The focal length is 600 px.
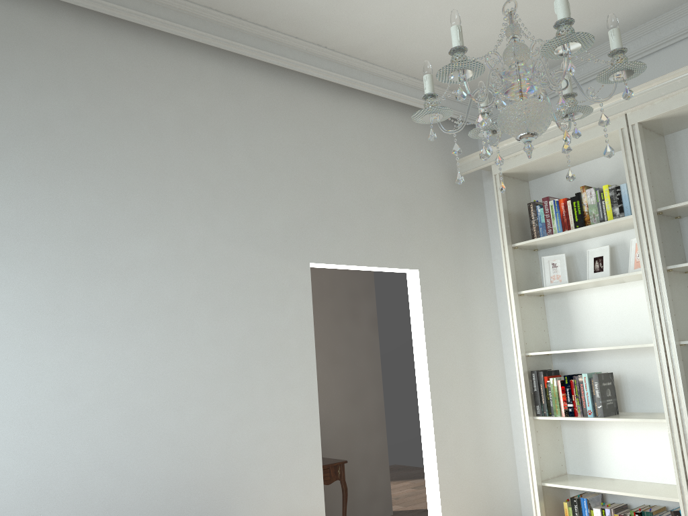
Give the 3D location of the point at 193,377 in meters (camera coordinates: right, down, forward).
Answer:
(-0.75, 0.59, 2.94)

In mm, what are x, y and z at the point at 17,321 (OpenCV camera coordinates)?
(-1380, 268, 2515)

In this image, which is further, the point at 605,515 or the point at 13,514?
the point at 605,515

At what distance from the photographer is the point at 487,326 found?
440 centimetres

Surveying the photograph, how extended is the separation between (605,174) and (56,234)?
329 cm

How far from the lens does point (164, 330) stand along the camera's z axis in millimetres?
2901

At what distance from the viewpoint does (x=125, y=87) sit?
3.01m

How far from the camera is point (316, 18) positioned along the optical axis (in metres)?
3.39

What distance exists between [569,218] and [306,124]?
1804 millimetres

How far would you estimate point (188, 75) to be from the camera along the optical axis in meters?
3.25

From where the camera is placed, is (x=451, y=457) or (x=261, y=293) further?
(x=451, y=457)

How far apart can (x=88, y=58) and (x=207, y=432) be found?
6.32ft

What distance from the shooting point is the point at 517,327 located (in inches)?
155

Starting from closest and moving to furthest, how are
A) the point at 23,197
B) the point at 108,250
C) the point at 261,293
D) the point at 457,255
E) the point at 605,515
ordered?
1. the point at 23,197
2. the point at 108,250
3. the point at 261,293
4. the point at 605,515
5. the point at 457,255

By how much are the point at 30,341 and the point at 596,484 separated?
3.24 meters

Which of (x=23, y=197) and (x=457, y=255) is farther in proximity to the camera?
(x=457, y=255)

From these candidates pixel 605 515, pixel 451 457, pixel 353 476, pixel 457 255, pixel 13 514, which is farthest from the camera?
pixel 353 476

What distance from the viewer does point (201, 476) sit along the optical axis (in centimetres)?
287

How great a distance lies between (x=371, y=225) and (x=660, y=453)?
222cm

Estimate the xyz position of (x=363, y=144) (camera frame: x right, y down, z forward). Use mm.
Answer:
(132, -759, 3973)

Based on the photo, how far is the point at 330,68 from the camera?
3.76m

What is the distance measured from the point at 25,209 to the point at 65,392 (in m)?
0.82

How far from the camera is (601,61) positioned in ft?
5.04
